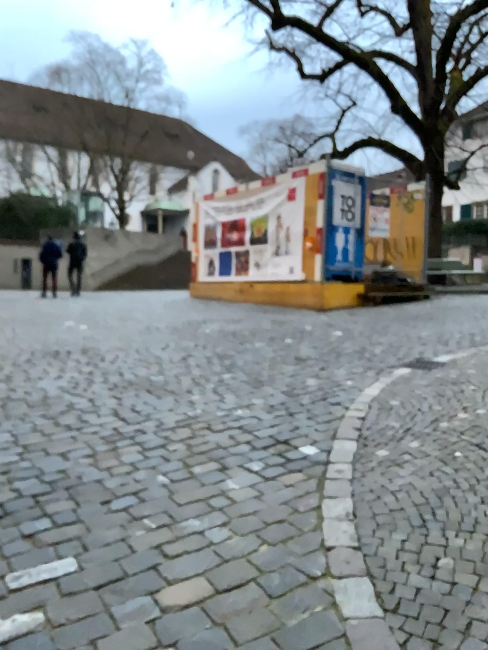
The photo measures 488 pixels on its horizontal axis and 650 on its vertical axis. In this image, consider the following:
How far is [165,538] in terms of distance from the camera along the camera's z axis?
2432mm

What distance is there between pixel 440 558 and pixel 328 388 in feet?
8.57

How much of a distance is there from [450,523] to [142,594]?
142 cm

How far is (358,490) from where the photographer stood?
2.91m

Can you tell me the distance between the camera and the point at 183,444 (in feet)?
11.7

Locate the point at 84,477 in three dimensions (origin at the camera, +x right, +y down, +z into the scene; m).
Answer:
(-0.89, 0.89, 3.06)

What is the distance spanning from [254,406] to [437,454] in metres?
1.54

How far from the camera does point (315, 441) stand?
362 cm

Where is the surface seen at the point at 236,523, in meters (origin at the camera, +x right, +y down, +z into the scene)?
(-0.03, 0.97, 2.59)

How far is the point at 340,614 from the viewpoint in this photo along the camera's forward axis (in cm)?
197

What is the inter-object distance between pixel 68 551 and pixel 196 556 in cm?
54

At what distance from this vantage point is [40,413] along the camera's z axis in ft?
13.7

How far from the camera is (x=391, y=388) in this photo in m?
4.75

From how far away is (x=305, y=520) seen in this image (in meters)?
2.63

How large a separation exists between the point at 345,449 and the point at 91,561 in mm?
1772

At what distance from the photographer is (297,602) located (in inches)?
80.0

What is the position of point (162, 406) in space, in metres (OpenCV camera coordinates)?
(-0.65, 0.71, 4.40)
